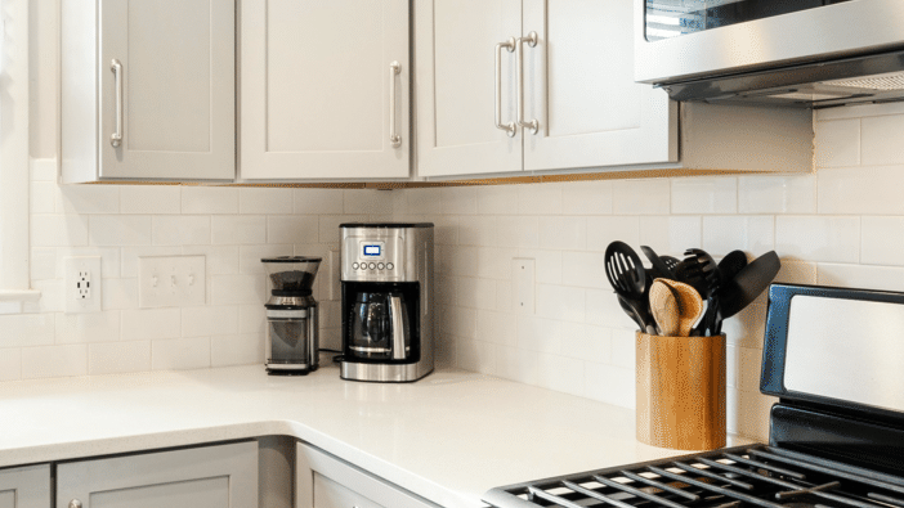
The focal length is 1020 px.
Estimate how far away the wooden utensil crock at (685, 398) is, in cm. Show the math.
Edges: (680, 336), (680, 450)
True size ≈ 17.8 cm
Size in pixels = 450 − 336 = 114 px
Distance = focal length × true size / size in pixels = 1020 × 17.8 / 114 = 159.3 cm
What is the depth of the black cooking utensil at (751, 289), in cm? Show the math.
Edges: (719, 306), (779, 257)
True size ≈ 12.7 cm
Size in pixels = √((779 − 719)² + (306 − 257)²) = 77 px
Distance = focal length × true size / size in pixels = 1020 × 12.7 / 77 = 168.2 cm
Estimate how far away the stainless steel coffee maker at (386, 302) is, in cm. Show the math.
Edges: (386, 223), (388, 382)
True size ≈ 36.7 cm
Size in pixels = √((388 − 386)² + (382 − 223)²) = 159 px
Distance = focal length × true size / size in pixels = 1020 × 36.7 / 159 = 235.4 cm
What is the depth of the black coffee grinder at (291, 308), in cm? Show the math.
Edges: (291, 256), (295, 373)
True size ≈ 28.3 cm
Size in pixels = √((295 − 291)² + (373 − 256)²) = 117 px
Distance = focal length × true size / size in pixels = 1020 × 28.3 / 117 = 246.7 cm
